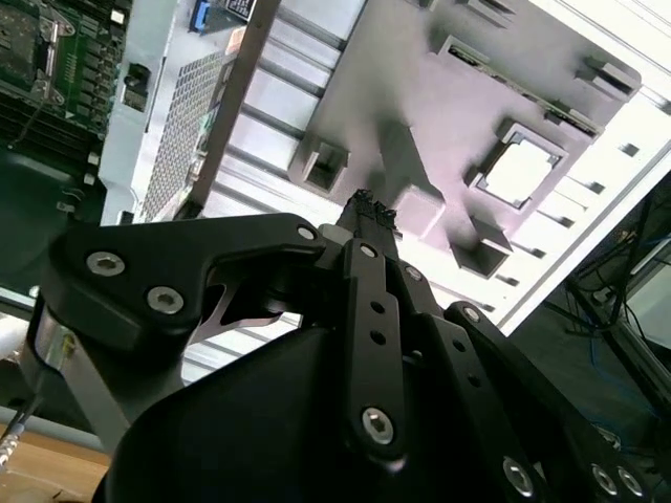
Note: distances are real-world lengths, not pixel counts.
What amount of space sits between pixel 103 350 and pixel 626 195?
44.0 centimetres

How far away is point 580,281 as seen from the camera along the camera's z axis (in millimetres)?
1337

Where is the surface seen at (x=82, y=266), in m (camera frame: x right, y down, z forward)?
(-0.043, 0.003, 0.071)

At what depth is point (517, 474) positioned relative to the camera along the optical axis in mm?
65

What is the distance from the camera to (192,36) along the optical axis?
0.195 metres

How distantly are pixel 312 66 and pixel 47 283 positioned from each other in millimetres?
302

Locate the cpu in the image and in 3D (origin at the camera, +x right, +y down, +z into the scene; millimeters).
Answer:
(522, 170), at (158, -66, 346)

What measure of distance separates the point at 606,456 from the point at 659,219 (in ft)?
5.013

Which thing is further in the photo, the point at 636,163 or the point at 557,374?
the point at 557,374

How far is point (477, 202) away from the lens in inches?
14.98

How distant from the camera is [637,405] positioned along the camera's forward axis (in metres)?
1.735

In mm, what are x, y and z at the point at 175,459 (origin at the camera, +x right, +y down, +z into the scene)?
(-20, 27, 53)

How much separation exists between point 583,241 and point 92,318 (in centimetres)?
44.1

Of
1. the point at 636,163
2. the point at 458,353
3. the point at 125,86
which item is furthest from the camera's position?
the point at 636,163

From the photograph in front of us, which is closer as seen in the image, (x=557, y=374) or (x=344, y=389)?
(x=344, y=389)

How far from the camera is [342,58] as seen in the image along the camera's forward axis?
1.057ft

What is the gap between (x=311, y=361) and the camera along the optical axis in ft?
0.262

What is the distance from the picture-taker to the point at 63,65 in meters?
0.316
